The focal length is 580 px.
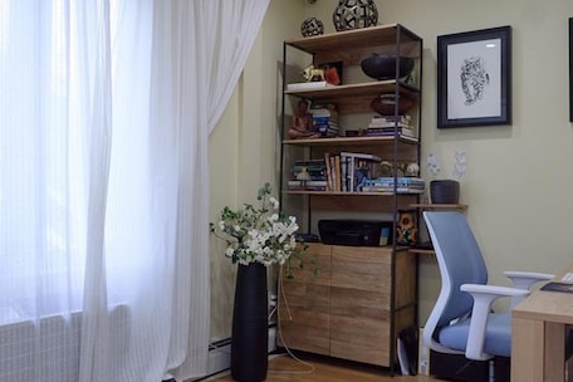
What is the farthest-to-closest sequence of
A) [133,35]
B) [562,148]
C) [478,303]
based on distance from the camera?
[562,148], [133,35], [478,303]

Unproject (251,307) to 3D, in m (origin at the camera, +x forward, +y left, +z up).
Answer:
(3.34, 0.20, -0.67)

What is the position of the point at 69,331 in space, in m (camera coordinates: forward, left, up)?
(2.51, 0.94, -0.61)

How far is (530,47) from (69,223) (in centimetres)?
282

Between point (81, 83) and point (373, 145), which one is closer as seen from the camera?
point (81, 83)

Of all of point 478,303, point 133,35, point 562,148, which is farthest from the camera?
point 562,148

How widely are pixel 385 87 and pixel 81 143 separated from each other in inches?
77.7

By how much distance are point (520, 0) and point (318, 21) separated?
1302 mm

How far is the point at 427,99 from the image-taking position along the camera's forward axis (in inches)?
153

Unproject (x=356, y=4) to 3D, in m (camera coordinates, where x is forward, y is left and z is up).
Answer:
(3.82, -0.46, 1.23)

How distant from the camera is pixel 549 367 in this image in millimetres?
1639

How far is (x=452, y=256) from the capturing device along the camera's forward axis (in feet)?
8.27

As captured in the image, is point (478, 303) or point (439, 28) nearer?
point (478, 303)

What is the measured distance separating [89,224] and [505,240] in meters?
2.45

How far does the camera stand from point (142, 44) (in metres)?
2.86

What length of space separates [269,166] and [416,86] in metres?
1.12

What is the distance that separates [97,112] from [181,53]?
26.8 inches

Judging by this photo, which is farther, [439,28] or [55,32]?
[439,28]

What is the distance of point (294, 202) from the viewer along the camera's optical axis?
4.23 m

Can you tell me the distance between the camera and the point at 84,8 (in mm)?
2522

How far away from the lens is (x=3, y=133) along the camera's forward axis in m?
2.25

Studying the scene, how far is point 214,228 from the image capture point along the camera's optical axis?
3480 mm

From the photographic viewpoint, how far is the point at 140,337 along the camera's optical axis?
2.79 meters
